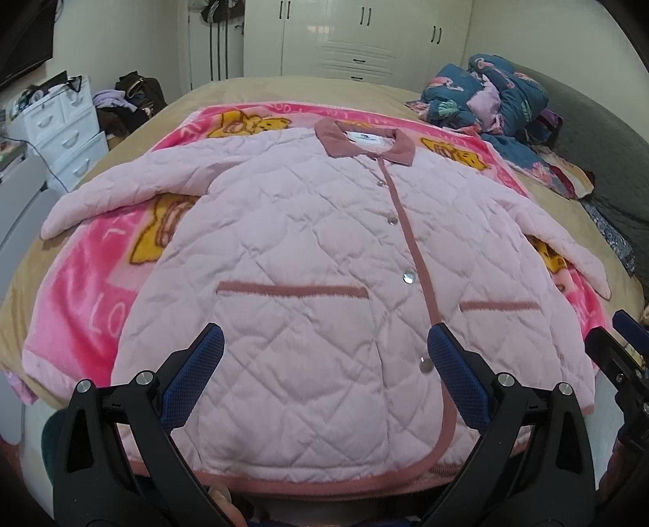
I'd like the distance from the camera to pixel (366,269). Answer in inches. 10.3
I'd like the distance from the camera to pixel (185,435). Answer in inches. 5.4
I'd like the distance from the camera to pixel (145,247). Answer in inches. 11.0
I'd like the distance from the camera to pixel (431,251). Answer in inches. 11.6
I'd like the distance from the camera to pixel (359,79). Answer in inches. 85.3
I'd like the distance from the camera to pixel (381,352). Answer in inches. 7.8
